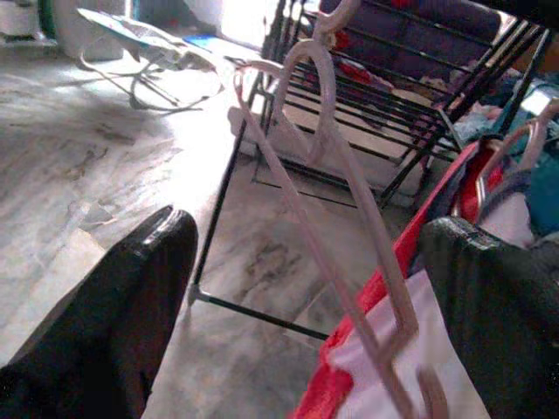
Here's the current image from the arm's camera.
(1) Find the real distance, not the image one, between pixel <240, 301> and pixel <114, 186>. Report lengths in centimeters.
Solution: Best guess: 58.2 centimeters.
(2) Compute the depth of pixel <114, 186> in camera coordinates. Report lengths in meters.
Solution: I'd estimate 1.167 meters.
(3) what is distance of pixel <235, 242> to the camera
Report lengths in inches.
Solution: Its depth is about 44.6 inches.
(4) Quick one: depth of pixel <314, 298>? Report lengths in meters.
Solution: Roughly 1.039 meters.
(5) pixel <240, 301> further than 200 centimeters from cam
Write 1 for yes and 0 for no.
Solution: 0
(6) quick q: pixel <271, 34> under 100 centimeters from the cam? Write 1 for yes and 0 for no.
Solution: 1
